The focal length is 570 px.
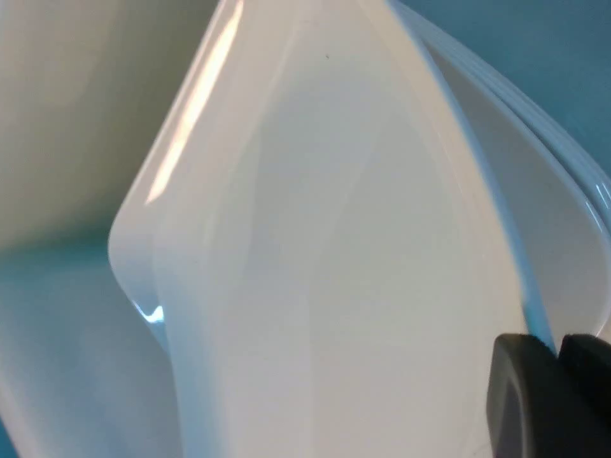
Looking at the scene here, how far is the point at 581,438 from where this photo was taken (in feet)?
0.271

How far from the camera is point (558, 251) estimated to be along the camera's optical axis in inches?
9.81

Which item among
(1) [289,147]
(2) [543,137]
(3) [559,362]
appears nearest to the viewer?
(3) [559,362]

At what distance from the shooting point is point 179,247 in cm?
34.9

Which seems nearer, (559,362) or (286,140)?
(559,362)

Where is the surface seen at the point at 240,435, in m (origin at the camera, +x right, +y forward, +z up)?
(-0.036, 0.323, -0.116)

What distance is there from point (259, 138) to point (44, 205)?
0.169 metres

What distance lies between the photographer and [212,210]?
0.330 m

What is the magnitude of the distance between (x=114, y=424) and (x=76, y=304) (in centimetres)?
8.5

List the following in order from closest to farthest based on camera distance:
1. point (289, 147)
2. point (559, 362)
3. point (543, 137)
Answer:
point (559, 362)
point (543, 137)
point (289, 147)

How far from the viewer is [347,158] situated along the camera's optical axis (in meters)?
0.264

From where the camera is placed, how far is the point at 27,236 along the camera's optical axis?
0.388m

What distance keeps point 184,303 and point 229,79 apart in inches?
5.36

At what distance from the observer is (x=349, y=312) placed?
0.891ft

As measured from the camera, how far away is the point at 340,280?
0.901 ft

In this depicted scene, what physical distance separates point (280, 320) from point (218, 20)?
0.157m

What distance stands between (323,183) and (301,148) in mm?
21

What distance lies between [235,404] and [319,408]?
0.202ft

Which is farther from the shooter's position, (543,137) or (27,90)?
(27,90)

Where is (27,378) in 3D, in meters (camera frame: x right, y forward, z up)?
(-0.166, 0.349, -0.089)

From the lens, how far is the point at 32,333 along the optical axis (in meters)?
0.364

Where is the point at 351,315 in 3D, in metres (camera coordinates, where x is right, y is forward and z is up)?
(0.022, 0.271, -0.041)

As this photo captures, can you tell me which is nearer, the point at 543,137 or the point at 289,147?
the point at 543,137
